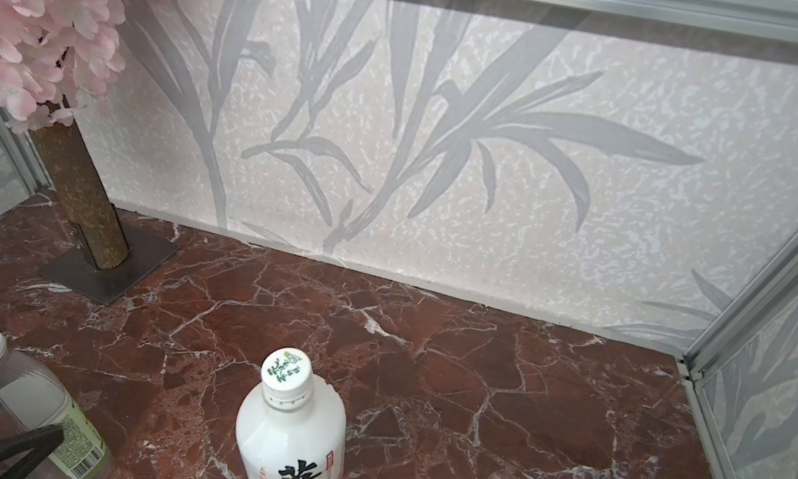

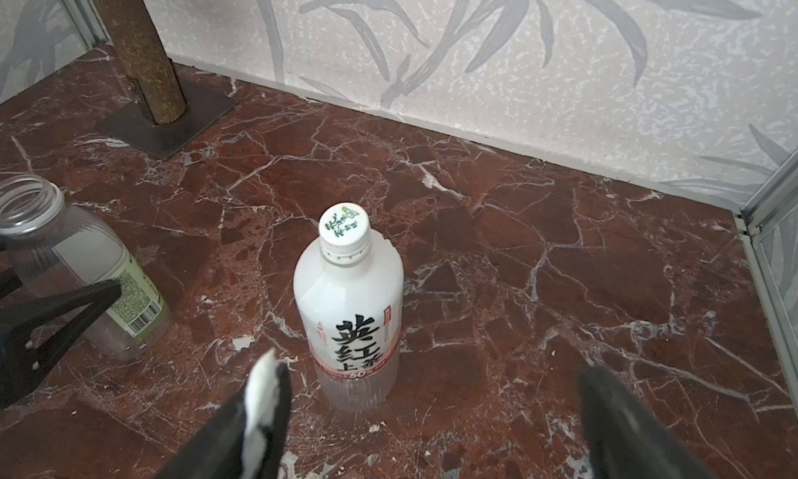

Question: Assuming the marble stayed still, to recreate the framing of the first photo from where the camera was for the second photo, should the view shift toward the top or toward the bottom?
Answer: toward the top

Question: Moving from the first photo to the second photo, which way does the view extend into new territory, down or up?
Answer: down

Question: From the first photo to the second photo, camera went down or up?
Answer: down

